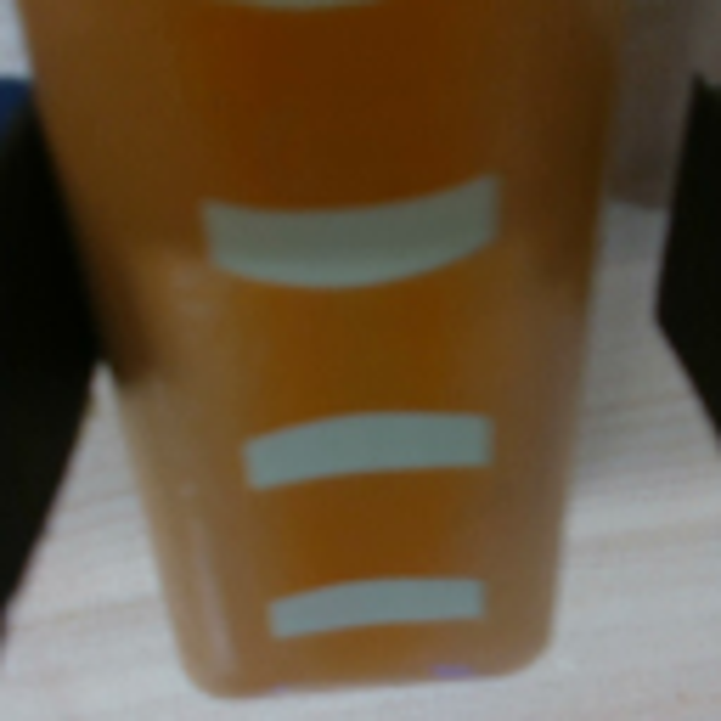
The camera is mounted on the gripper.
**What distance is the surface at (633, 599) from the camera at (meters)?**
approx. 0.108 m

